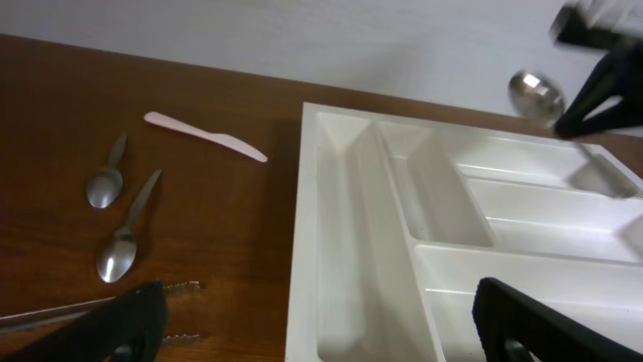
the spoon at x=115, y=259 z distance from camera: 25.0 centimetres.
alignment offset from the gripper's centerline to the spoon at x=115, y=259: 16.1 centimetres to the left, 9.2 centimetres down.
